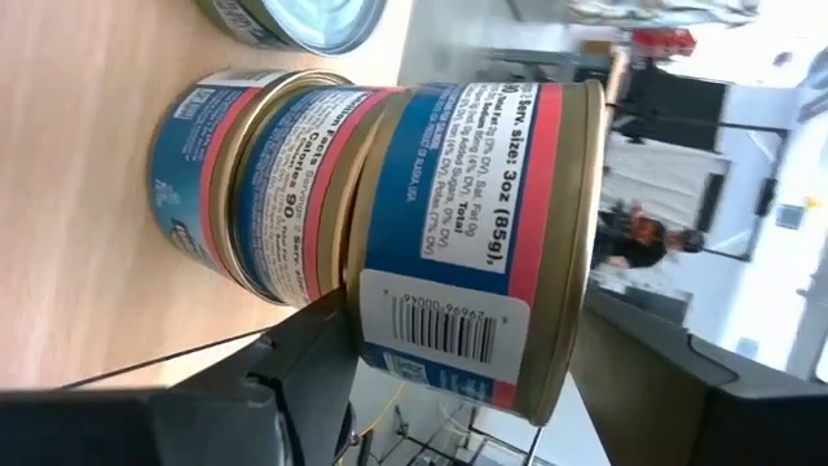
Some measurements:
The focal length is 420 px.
Sideways and up-down adjustment to point the claw at the tin at (x=472, y=225)? In inches, please. A rough figure will do. Answer in JSON. Count right and down as positive.
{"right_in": 0, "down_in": -1}
